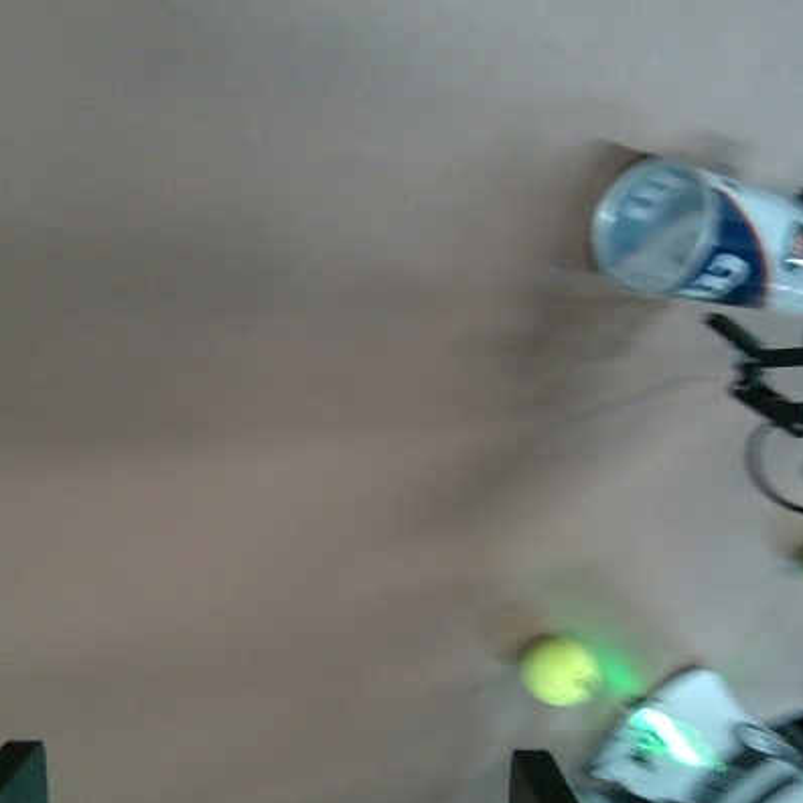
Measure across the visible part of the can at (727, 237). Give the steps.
True span ≈ 7.0 cm
Edges: (718, 303), (736, 181)
Span in pixels = √((736 - 718)² + (303 - 181)²) = 123 px
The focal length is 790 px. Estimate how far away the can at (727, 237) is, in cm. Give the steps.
Depth = focal length × true span / span in pixels = 790 × 7.0 / 123 = 45.0 cm
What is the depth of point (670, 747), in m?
0.987
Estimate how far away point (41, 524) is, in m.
0.428
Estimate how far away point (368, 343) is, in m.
0.456
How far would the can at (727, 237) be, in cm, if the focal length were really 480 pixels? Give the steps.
Depth = focal length × true span / span in pixels = 480 × 7.0 / 123 = 27.3 cm
